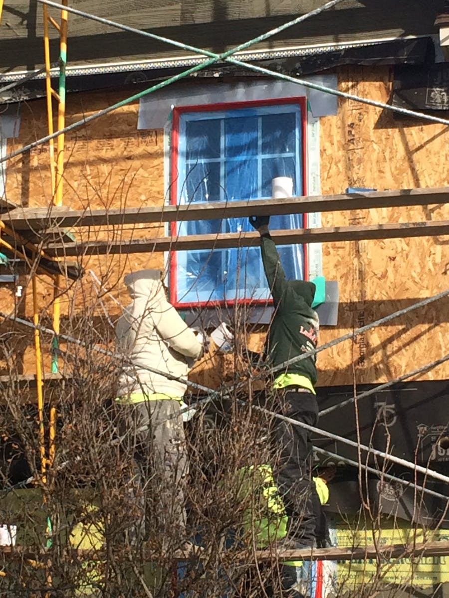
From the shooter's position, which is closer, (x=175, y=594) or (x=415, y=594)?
(x=175, y=594)

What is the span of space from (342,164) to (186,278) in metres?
1.67

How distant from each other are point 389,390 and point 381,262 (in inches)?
44.2

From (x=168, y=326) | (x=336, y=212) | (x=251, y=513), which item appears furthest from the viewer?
(x=336, y=212)

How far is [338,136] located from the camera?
9.37 metres

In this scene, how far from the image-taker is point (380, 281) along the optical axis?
895 cm

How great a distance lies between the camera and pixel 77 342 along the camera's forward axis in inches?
259

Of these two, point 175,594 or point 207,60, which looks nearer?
point 175,594

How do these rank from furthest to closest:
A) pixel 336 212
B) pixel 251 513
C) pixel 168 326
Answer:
pixel 336 212
pixel 168 326
pixel 251 513

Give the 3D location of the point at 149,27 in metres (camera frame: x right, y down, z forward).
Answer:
(-0.70, -2.53, 10.09)

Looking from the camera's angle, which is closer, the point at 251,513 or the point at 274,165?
the point at 251,513

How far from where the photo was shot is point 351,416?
857 centimetres

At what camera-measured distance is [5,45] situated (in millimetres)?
10219

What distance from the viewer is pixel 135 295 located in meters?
7.91

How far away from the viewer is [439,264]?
350 inches

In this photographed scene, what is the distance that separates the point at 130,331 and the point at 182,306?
1492mm

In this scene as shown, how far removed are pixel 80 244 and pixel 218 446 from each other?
8.52 ft

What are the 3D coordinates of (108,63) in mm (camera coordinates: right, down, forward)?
(-1069, -2172, 10000)

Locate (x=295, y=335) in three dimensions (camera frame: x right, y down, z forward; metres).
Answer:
(0.51, 0.26, 7.77)

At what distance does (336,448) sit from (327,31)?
3738 millimetres

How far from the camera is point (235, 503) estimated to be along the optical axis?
6125 millimetres

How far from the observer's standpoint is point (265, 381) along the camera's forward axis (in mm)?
7566

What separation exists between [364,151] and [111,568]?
15.1 feet
